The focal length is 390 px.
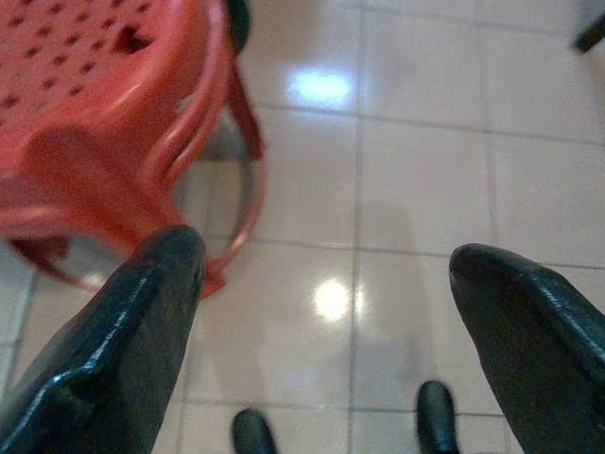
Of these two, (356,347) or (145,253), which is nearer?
(145,253)

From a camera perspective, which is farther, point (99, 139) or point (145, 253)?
point (99, 139)

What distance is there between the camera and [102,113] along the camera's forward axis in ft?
0.81

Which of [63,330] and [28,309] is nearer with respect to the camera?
[63,330]

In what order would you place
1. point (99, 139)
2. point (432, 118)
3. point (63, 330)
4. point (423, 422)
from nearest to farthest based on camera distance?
point (63, 330) < point (99, 139) < point (423, 422) < point (432, 118)

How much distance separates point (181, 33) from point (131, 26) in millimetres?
32

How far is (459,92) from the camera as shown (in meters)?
0.80

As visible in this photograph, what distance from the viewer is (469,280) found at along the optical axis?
3.69 inches

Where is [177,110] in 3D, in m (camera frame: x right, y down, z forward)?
(-0.100, -0.088, 0.296)

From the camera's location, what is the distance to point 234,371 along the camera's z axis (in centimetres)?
62.9

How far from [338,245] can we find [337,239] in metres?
0.01

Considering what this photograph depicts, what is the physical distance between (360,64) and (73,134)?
67.4cm

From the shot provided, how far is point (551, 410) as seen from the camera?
66 mm

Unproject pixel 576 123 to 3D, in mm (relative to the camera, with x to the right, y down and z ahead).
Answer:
(564, -211, 800)

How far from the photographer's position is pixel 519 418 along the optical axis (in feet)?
0.25

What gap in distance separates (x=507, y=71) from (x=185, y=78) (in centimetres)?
76.3

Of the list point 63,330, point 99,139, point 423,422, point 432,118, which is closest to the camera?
point 63,330

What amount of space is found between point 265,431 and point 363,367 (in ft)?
0.62

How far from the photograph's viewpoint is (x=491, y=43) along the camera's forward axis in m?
0.82

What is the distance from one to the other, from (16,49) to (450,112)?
0.73 metres

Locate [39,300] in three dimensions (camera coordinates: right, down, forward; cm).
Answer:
(-44.4, 12.6, 63.5)

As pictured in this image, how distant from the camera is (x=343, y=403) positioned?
630 millimetres

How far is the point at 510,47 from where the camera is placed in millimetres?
822
